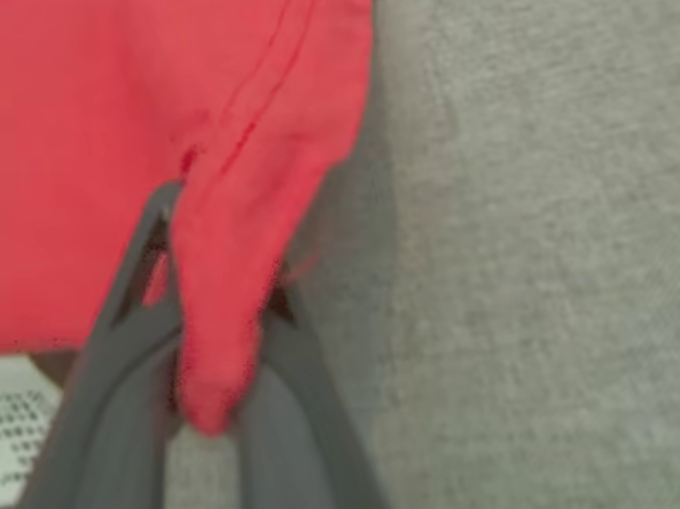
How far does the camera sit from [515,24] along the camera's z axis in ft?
0.497

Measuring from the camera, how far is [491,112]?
14.2cm

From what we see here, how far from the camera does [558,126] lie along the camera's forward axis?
0.137 meters

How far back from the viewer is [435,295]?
4.99 inches

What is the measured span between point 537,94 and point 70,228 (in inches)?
3.57

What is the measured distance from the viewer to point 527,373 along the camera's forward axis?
0.118 meters

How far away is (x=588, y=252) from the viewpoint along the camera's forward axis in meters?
0.124

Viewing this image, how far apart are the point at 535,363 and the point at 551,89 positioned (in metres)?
0.051

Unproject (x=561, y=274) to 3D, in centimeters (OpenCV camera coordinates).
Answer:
(3.2, 0.3, 12.4)

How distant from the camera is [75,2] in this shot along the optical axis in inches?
7.17

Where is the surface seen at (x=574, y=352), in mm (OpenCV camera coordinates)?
(32, 13, 118)

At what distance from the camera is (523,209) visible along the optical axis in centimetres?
13.1

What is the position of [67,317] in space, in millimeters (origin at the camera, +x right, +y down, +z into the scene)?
(-49, 12, 137)

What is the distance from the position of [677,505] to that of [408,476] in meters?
0.033

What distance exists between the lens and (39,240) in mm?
148
